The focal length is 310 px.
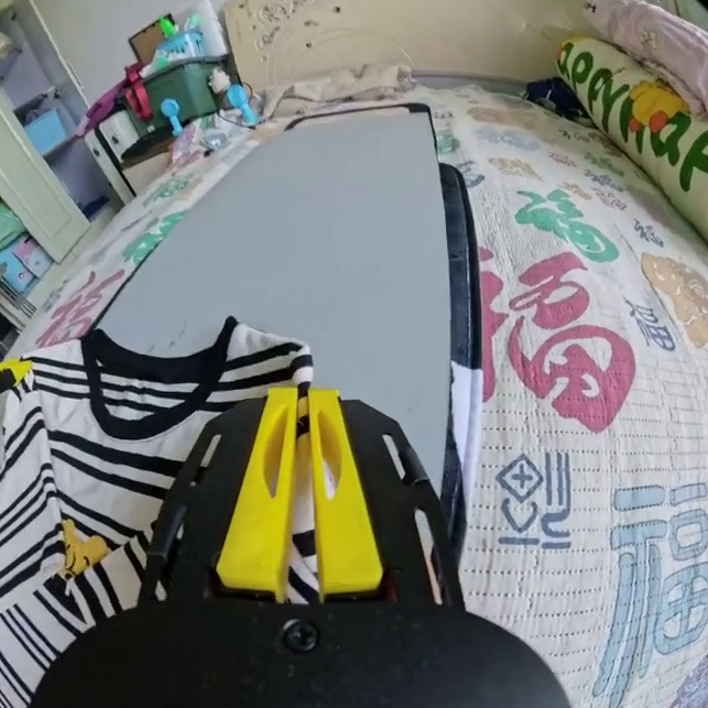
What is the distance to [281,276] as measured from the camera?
1.426 feet

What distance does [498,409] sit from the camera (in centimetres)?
29.2

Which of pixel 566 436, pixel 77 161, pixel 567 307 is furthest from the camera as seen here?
pixel 77 161

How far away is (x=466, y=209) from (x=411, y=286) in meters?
0.243

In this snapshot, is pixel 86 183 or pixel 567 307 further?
pixel 86 183

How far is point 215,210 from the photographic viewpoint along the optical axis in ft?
2.120

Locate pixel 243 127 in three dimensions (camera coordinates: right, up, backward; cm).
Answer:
(-50.8, 119.7, -131.8)

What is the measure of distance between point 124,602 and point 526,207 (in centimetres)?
81.8

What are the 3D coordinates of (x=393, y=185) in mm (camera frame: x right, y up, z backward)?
(85, 325, -563)

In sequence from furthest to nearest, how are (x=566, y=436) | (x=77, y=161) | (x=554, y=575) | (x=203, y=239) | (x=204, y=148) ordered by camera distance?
(x=77, y=161)
(x=204, y=148)
(x=203, y=239)
(x=566, y=436)
(x=554, y=575)

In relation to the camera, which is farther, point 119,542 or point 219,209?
point 219,209

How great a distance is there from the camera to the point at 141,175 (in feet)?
5.320

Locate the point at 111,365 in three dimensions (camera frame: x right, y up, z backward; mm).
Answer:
(-362, -7, -374)

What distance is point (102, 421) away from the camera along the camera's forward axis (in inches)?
12.36

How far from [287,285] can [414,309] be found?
0.176m

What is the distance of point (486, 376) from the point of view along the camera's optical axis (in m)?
0.316

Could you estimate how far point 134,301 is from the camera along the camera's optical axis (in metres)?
0.484

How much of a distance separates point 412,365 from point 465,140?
0.805 m

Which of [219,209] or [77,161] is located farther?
[77,161]

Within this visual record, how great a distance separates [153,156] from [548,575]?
242.1cm

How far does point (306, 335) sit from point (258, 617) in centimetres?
32.9

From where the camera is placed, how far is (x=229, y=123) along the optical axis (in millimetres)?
1307

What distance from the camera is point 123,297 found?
1.651ft
